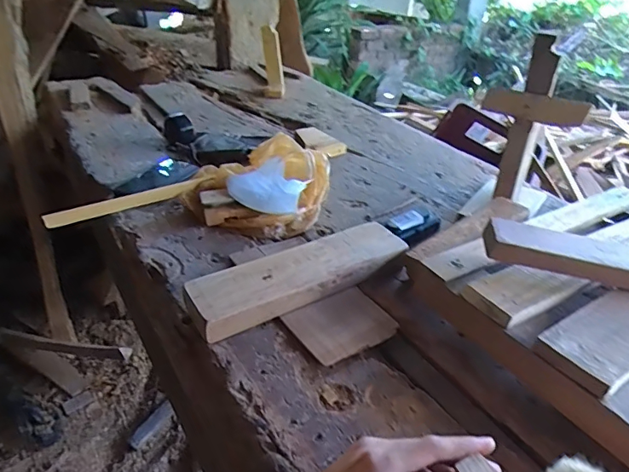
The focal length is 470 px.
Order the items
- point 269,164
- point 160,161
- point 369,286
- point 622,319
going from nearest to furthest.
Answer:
point 622,319, point 369,286, point 269,164, point 160,161

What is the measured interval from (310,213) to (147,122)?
584 millimetres

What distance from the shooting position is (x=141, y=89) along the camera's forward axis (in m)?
1.26

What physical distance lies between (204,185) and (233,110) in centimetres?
45.8

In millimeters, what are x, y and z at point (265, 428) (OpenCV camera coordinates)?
(-45, 178, 437)

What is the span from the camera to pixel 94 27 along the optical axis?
6.370 feet

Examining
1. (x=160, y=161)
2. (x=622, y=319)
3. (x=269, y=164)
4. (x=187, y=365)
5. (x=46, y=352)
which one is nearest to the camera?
(x=622, y=319)

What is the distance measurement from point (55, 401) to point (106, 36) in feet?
4.82

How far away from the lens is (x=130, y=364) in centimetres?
131.0

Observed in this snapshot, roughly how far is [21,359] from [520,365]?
4.223ft

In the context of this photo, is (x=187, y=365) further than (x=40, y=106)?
No

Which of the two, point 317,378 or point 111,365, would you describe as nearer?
point 317,378

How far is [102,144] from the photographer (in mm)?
952

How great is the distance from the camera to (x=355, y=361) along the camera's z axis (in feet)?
1.68

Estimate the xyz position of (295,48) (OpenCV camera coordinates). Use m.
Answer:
(-0.064, -0.628, 1.582)

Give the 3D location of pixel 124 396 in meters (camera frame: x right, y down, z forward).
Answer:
(-0.503, 0.426, 1.255)

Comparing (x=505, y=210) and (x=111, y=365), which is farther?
(x=111, y=365)

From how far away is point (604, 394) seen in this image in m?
0.40

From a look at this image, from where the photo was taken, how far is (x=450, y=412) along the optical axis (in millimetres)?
472

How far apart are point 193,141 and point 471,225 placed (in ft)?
1.95

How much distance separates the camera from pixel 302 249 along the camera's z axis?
613 mm

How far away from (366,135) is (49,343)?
100.0 centimetres

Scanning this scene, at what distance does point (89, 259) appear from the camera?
1370 millimetres
